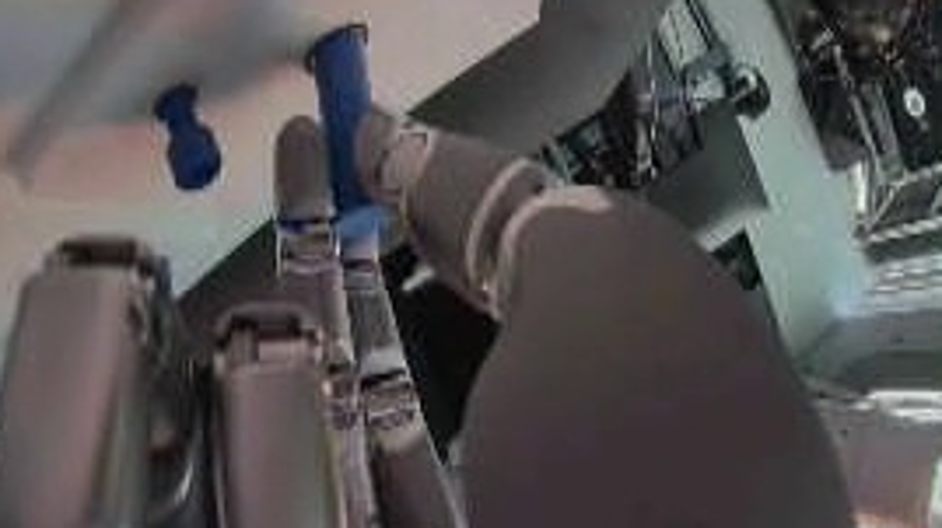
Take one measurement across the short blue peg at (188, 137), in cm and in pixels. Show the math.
True size ≈ 2.3 cm
Opposite edges: (175, 89), (202, 187)
Apparent size = √((202 − 175)² + (187 − 89)²) = 102 px
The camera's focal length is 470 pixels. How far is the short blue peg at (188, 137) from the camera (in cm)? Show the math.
Distance = focal length × true size / apparent size = 470 × 2.3 / 102 = 10.6 cm
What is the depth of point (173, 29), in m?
0.09
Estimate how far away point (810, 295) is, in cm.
271.1
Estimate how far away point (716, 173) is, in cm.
146.0
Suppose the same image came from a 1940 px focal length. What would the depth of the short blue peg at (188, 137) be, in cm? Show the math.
Distance = focal length × true size / apparent size = 1940 × 2.3 / 102 = 43.7 cm
